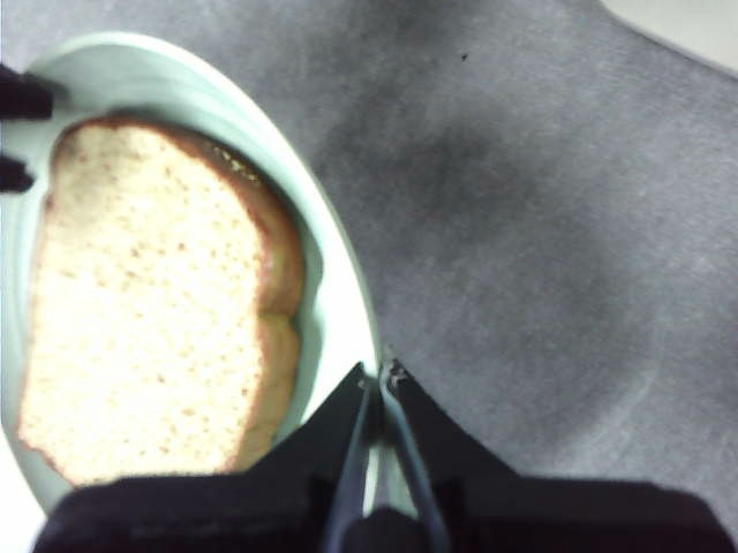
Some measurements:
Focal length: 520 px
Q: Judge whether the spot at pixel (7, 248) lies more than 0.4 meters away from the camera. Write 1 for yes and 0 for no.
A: 0
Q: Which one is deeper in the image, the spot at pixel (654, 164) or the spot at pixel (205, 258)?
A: The spot at pixel (654, 164).
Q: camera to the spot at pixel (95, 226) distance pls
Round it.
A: 0.18 meters.
